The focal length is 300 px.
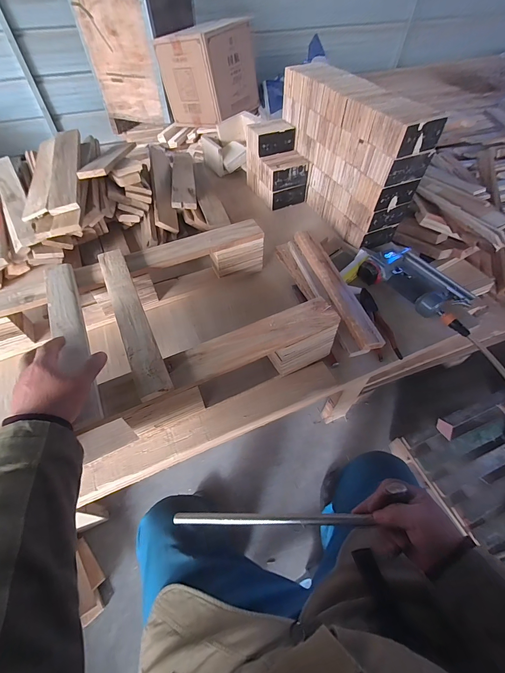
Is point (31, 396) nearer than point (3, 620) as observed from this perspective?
No

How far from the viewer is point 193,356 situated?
0.487m

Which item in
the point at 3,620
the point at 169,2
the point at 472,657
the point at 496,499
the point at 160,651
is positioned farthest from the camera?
the point at 169,2

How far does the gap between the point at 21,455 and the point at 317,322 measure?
43.8cm

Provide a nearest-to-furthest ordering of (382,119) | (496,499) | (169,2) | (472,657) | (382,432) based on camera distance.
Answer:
(472,657) < (382,119) < (496,499) < (382,432) < (169,2)

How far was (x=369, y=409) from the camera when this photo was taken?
1220 millimetres

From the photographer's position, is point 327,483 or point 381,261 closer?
point 381,261

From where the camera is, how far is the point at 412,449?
1024 mm

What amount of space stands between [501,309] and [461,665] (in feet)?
4.066

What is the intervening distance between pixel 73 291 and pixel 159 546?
479 millimetres

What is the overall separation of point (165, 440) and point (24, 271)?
2.060 feet

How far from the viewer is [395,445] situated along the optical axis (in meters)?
1.092

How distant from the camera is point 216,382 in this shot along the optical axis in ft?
1.810

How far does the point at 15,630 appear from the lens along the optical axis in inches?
9.01

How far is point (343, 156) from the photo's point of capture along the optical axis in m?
0.760

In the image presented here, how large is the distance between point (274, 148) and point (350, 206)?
1.006 ft

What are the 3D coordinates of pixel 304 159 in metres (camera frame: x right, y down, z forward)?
(0.153, -0.520, 0.882)

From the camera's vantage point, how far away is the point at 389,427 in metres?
1.174

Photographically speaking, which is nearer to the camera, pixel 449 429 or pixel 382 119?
pixel 382 119

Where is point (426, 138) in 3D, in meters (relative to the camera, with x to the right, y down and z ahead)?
(0.363, -0.412, 0.626)

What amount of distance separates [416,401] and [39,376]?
1.407 meters

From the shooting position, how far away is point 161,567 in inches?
19.69

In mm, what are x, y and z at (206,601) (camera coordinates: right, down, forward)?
(-67, 391, 443)
